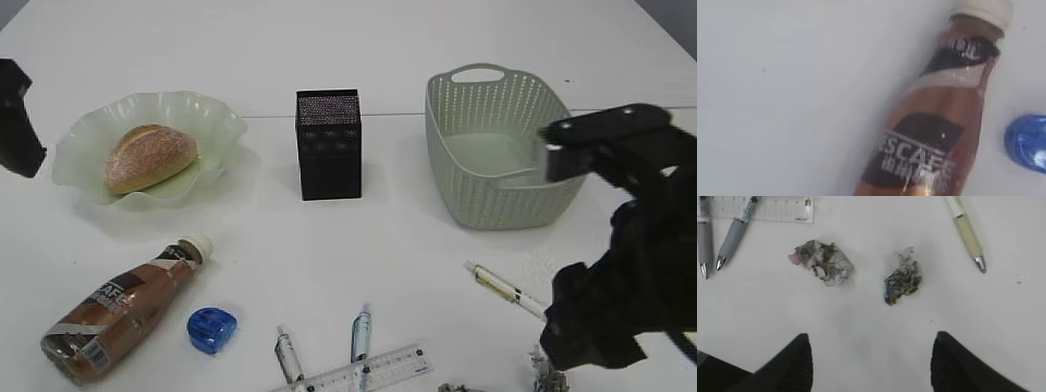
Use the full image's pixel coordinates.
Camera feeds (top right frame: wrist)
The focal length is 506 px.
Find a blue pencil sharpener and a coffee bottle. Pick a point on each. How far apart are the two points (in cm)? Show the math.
Blue pencil sharpener: pixel (1041, 143), depth ≈ 31.5 cm
Coffee bottle: pixel (922, 164), depth ≈ 26.9 cm
Offset in the image plane ≈ 7.8 cm
Depth offset = 31.5 − 26.9 = 4.6 cm
Distance = √(offset in the image plane² + depth offset²) = √(7.8² + 4.6²) = 9.1 cm
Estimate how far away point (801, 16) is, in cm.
31.3
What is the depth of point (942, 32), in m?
0.296
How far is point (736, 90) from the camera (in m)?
0.313
